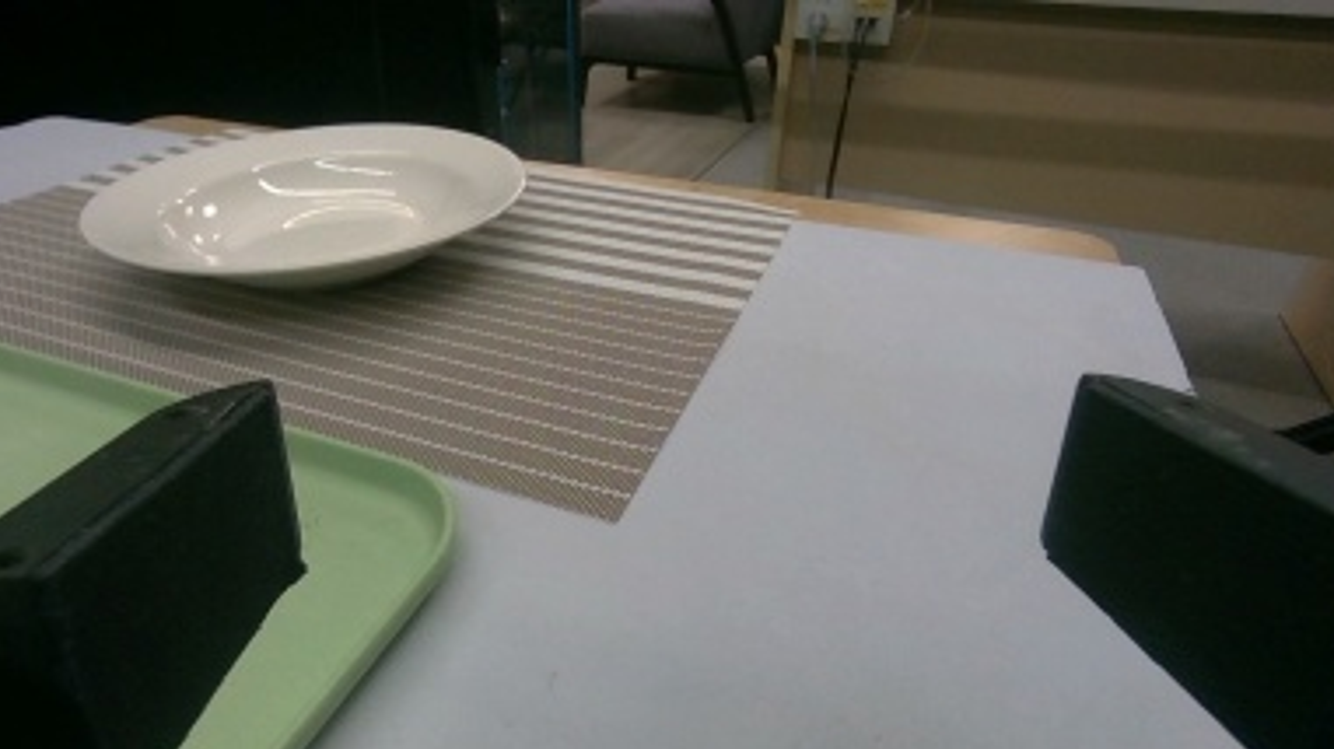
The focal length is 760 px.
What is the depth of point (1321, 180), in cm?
125.5
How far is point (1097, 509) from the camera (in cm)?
7.6
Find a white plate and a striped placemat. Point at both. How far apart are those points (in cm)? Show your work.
White plate: pixel (302, 208), depth ≈ 43.5 cm
Striped placemat: pixel (505, 365), depth ≈ 31.4 cm
Gap across the image ≈ 16.6 cm
Depth gap = 43.5 - 31.4 = 12.1 cm
Straight-line distance = √(gap across the image² + depth gap²) = √(16.6² + 12.1²) = 20.5 cm
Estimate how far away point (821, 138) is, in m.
1.470
